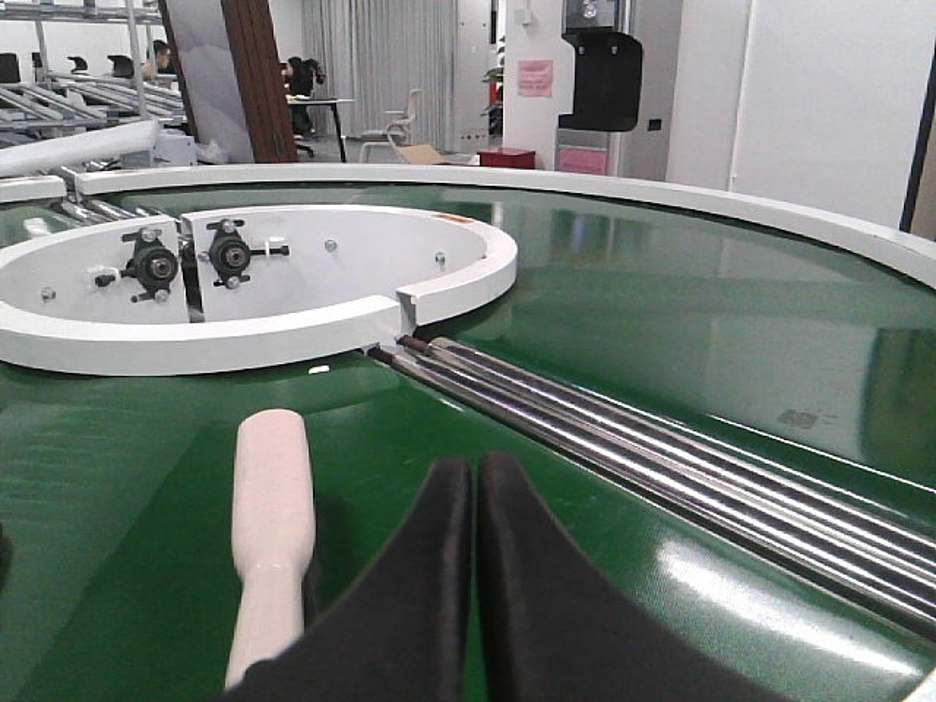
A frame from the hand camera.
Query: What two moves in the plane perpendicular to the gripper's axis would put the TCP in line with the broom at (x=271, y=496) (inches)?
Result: 3.7 inches to the left, 5.3 inches down.
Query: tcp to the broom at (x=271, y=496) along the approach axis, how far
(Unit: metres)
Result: 0.199 metres.
